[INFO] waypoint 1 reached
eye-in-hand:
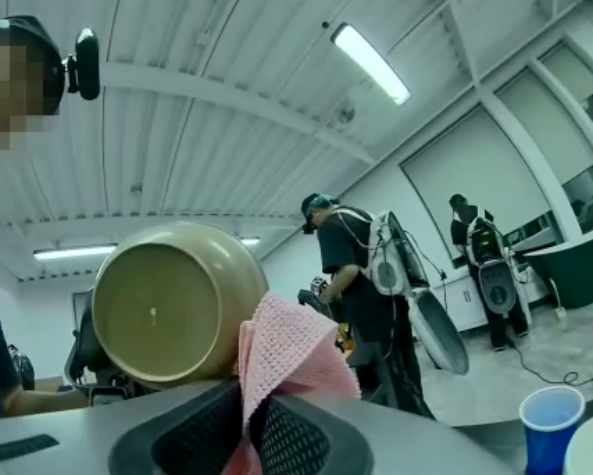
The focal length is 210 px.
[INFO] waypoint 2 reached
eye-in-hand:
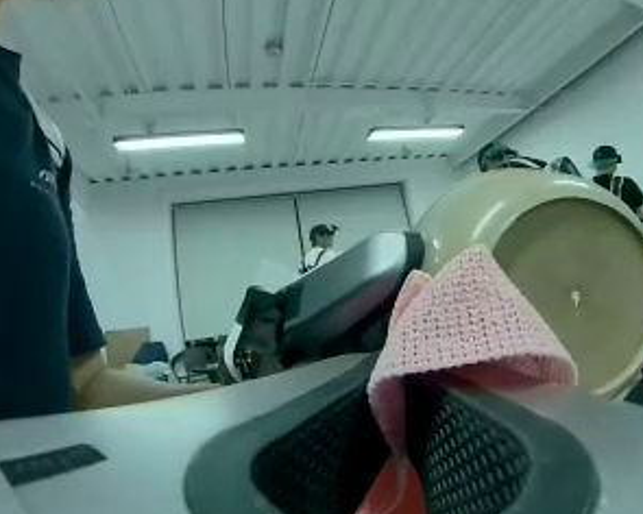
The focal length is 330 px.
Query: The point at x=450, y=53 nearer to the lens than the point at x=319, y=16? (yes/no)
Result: no
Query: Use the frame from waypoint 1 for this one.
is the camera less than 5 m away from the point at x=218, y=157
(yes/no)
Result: yes
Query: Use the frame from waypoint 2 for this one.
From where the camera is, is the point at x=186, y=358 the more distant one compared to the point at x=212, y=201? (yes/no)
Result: no
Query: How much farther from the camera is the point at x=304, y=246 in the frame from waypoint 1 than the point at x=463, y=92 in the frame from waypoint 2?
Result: 1.35 m
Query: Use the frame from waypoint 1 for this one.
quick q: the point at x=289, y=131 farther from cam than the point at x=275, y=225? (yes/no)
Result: no
